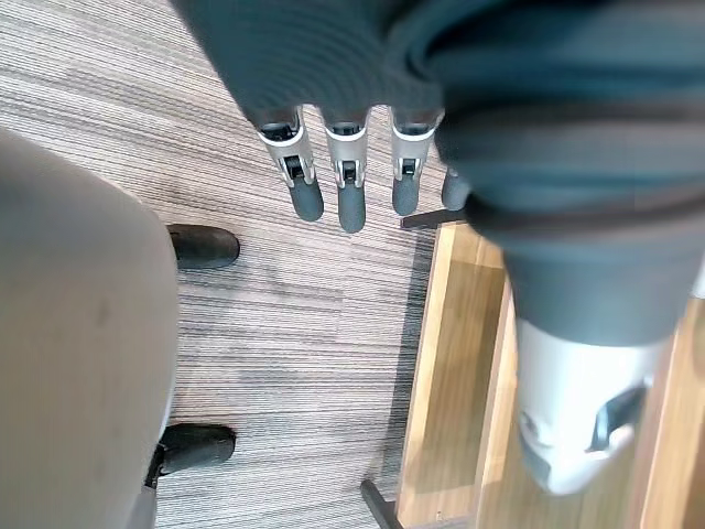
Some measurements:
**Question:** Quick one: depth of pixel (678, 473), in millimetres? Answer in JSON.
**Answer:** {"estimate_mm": 263}

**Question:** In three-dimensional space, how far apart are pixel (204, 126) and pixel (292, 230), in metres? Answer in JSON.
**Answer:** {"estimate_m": 0.201}

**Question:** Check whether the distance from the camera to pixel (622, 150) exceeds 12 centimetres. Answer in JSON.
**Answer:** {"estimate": false}

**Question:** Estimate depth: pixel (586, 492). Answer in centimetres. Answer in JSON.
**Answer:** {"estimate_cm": 33.4}

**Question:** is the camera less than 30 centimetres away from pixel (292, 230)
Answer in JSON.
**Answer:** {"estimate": false}

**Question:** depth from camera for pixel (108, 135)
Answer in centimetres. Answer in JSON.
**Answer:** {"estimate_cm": 45.5}

